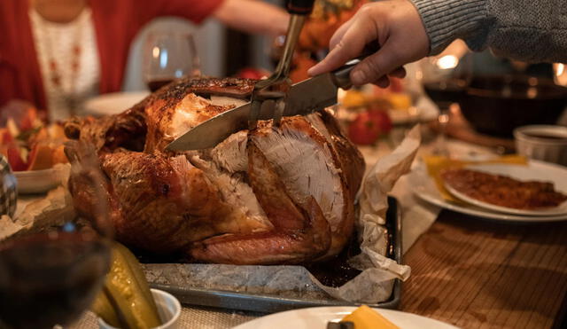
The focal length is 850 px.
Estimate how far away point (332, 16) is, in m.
1.596
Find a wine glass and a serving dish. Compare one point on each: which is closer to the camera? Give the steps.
Wine glass: pixel (445, 87), depth ≈ 158.5 cm
Serving dish: pixel (283, 294), depth ≈ 96.7 cm
Compare the depths: 96.7 < 158.5
Closer to the camera: serving dish
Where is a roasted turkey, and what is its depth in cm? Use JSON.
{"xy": [221, 179], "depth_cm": 103.2}
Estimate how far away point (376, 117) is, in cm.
165.1
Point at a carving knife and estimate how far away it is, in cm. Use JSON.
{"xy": [293, 105], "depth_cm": 104.2}
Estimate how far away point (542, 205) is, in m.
1.215
